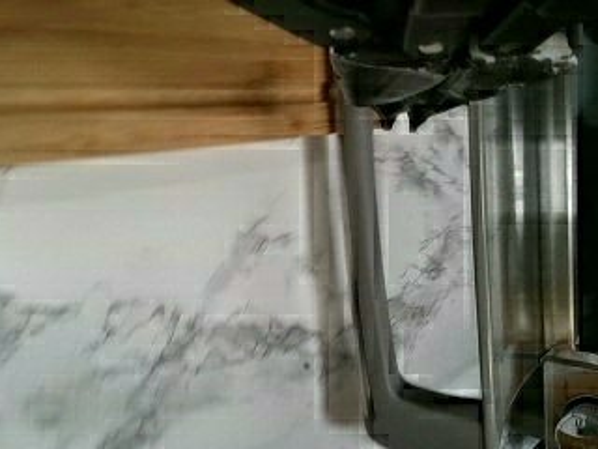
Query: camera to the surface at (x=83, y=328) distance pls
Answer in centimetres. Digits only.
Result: 20.7
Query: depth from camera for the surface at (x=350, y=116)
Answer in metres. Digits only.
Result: 0.258
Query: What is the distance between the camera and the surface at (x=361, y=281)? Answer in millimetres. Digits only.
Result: 261
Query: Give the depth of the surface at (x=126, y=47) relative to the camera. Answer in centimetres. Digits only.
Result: 19.9
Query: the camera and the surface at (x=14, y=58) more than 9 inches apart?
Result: no
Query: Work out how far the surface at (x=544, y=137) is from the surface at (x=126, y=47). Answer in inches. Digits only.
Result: 11.3
